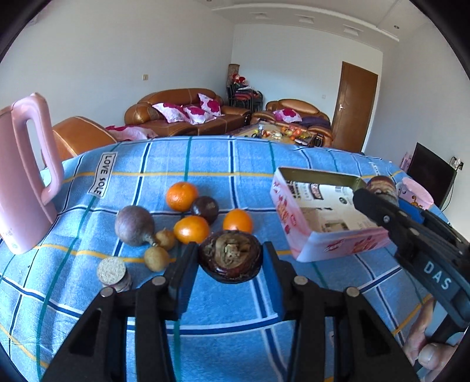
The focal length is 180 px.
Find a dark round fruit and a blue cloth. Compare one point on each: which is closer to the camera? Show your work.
Dark round fruit: pixel (204, 207), depth ≈ 22.7 cm
Blue cloth: pixel (231, 336), depth ≈ 12.1 cm
Depths: 12.1 < 22.7
Closer: blue cloth
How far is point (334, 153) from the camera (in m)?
0.363
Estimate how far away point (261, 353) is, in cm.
10.7
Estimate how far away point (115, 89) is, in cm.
162.1
